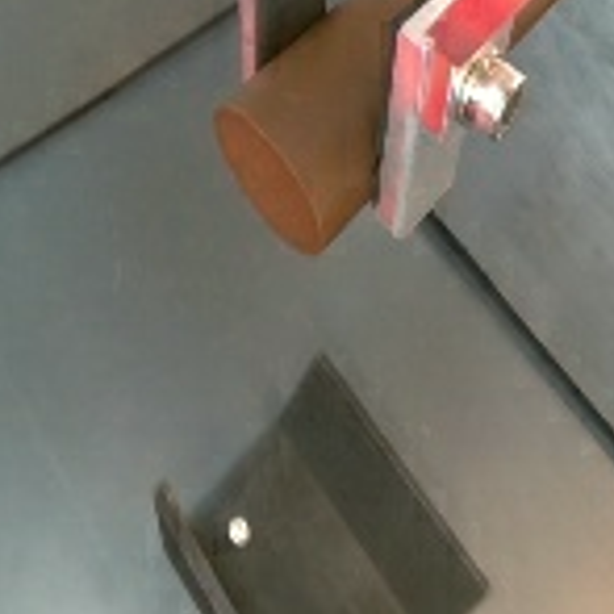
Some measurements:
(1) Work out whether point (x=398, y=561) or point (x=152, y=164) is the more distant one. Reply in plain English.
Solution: Point (x=152, y=164) is farther.
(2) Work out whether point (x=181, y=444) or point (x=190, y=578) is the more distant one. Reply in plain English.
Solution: Point (x=181, y=444) is farther.
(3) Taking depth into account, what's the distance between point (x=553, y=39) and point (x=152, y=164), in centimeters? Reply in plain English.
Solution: My estimate is 25.7 cm.
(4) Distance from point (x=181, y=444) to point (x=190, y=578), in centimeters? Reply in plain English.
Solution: Close to 6.4 cm.
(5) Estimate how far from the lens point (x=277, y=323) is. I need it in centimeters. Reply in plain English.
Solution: I'd estimate 39.3 cm.
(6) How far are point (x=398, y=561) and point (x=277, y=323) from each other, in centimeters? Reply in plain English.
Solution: Around 12.4 cm, point to point.
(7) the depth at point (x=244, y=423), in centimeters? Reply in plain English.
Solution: Around 36.8 cm.
